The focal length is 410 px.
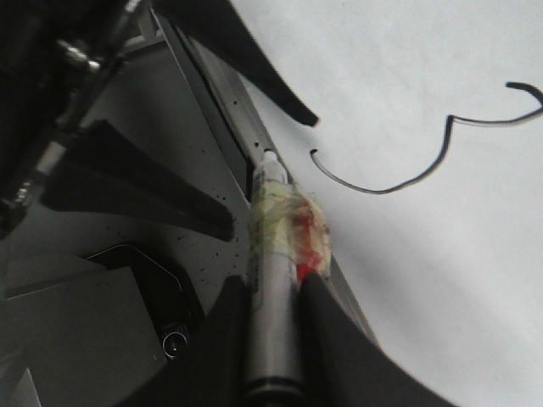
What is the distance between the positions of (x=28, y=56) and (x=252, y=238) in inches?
3.25

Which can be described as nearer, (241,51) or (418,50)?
(241,51)

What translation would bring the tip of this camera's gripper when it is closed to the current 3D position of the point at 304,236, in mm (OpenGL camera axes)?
(8, 19, -5)

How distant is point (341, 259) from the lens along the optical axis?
254 millimetres

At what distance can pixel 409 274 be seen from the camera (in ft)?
0.758

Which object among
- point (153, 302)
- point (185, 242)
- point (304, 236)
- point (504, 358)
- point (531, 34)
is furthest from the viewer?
point (185, 242)

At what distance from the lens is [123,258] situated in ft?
3.508

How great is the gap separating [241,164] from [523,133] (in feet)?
0.562

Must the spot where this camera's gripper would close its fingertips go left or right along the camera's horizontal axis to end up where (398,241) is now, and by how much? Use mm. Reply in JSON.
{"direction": "right", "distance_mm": 68}

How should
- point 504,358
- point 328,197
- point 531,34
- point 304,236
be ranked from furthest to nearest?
point 328,197, point 504,358, point 531,34, point 304,236

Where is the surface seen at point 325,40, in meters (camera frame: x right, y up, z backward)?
(0.029, 0.088, -0.239)

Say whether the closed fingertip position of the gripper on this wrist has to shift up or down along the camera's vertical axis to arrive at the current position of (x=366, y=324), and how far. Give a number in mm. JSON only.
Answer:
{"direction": "down", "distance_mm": 45}

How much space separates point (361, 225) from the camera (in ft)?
0.799

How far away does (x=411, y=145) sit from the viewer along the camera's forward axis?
22.1 cm

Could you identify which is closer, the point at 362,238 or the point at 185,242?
the point at 362,238

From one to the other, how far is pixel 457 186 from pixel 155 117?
113.3cm

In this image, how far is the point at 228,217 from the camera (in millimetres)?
173

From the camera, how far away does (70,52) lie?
132mm

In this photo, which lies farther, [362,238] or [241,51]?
[362,238]

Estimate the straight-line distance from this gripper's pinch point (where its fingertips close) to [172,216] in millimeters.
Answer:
62

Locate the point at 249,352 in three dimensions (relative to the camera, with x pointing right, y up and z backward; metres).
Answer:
(-0.005, -0.033, -0.087)

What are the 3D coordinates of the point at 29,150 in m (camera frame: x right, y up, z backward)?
(-0.086, 0.015, -0.146)

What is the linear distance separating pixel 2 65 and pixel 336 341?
11.7 centimetres

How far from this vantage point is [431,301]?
226mm

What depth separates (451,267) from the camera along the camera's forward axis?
0.217 m

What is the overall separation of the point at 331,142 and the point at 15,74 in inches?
6.55

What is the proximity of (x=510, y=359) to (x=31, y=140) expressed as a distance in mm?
232
